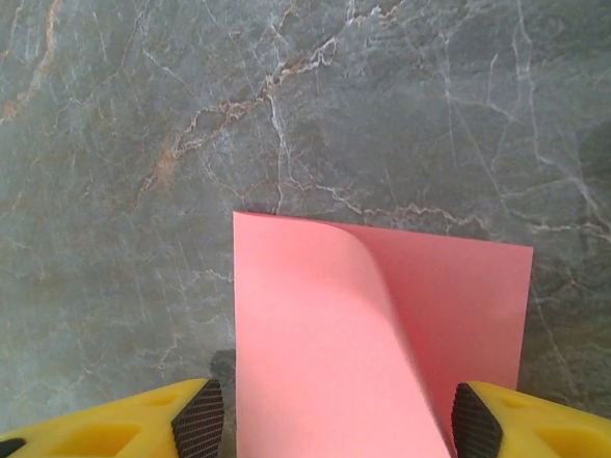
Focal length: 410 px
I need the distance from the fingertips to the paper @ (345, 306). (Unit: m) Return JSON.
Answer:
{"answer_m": 0.030}
